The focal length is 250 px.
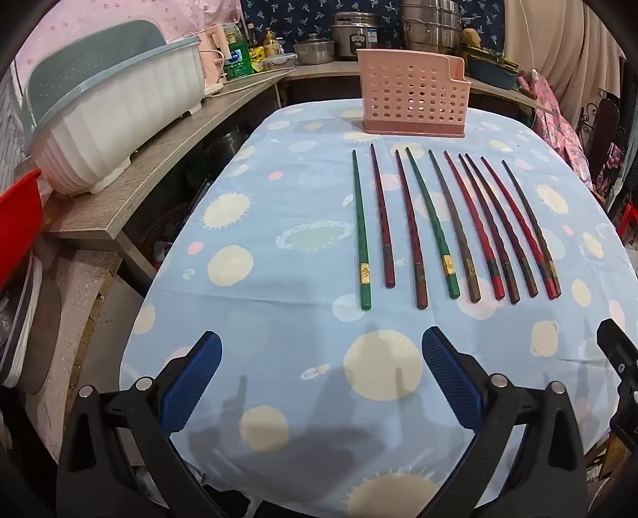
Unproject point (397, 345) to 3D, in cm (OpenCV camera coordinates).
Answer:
(5.5, 6.1, 15.9)

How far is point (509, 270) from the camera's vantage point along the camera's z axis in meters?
0.173

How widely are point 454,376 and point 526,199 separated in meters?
0.286

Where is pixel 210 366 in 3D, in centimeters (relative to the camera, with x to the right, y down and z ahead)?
(-5.1, 5.0, 9.8)

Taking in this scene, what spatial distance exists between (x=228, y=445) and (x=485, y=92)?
44.74 inches

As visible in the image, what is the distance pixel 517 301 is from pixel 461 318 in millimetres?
61

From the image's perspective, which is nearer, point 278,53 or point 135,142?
point 135,142

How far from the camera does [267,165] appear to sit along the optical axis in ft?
1.084

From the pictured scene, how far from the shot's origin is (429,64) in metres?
0.251

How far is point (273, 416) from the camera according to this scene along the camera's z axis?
0.137 metres

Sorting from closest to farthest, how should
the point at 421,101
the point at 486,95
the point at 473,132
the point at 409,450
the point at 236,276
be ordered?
the point at 409,450
the point at 236,276
the point at 421,101
the point at 473,132
the point at 486,95

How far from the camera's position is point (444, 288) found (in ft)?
0.590

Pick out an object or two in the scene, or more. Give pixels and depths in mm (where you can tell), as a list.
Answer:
- green chopstick (361, 235): 224 mm
- red bin (18, 223)
- brown chopstick (540, 238)
- pink perforated utensil holder (413, 94): 296 mm
- grey wooden shelf (160, 167): 265 mm
- blue patterned tablecloth (279, 247): 229 mm

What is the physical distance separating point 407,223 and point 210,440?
252 mm

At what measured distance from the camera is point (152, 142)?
1.175ft

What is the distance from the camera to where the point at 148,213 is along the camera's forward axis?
586mm

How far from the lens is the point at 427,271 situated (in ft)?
0.631

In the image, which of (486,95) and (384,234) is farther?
(486,95)
